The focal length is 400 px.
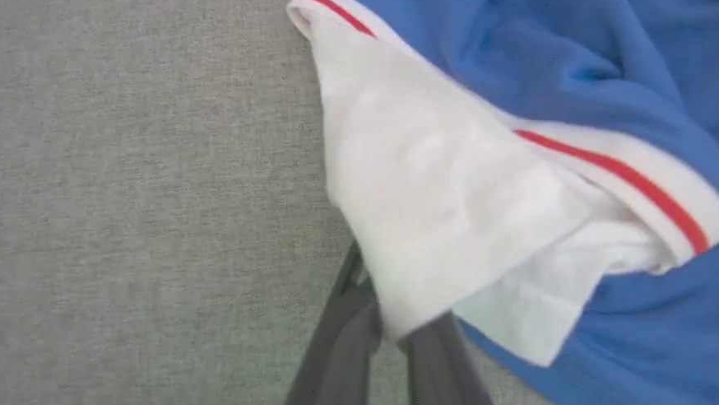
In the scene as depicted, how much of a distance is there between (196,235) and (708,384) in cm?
18.0

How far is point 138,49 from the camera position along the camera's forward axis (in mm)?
164

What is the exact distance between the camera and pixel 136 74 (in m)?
0.162

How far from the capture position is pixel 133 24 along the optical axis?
0.550 ft

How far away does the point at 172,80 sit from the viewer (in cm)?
16.0

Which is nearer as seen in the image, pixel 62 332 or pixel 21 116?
pixel 62 332

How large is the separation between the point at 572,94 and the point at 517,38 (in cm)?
3.2

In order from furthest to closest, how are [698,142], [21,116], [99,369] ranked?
[21,116] > [99,369] > [698,142]

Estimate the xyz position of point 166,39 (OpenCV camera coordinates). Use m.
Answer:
(-0.078, -0.066, 0.164)

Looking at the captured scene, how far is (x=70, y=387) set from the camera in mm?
137

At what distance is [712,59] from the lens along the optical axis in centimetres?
14.0

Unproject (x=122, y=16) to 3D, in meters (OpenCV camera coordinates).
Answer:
(-0.099, -0.077, 0.169)

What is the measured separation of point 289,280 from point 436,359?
8.0cm

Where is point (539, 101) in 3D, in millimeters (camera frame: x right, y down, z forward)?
(60, -34, 134)

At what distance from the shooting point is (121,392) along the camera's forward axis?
136 millimetres

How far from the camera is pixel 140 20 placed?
0.551 feet

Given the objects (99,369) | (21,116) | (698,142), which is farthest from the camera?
(21,116)

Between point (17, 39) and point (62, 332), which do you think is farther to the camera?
point (17, 39)

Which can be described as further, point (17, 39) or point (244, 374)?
point (17, 39)

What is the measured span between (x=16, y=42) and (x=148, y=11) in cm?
6.0

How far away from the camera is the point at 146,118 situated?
15.7 cm

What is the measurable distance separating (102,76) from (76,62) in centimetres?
1.5

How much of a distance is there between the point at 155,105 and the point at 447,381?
147mm
